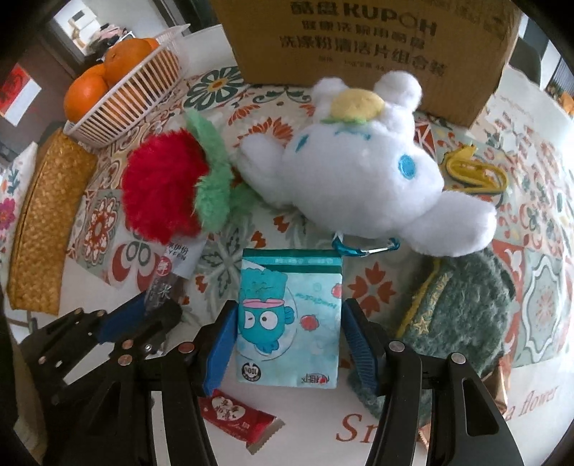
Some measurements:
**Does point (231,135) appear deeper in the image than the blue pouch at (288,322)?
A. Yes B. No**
A. Yes

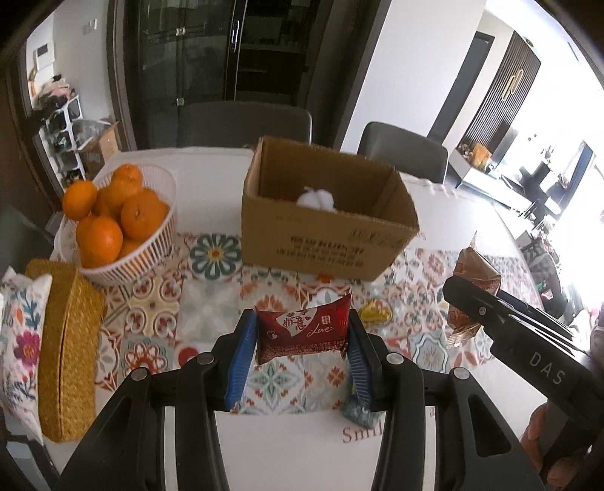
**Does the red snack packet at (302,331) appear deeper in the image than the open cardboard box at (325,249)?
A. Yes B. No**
B. No

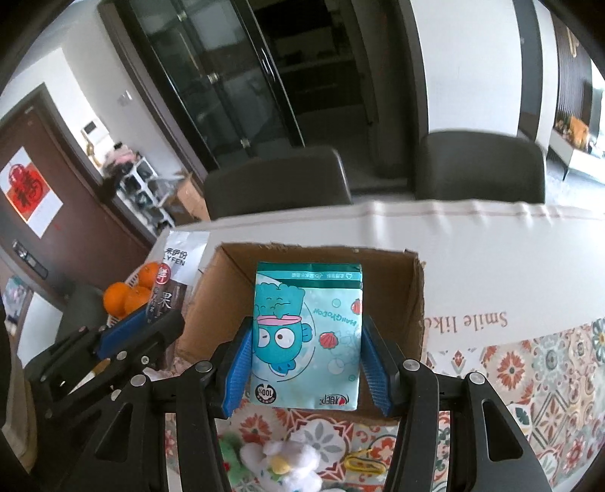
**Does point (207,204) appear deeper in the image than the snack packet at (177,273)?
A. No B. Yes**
B. Yes

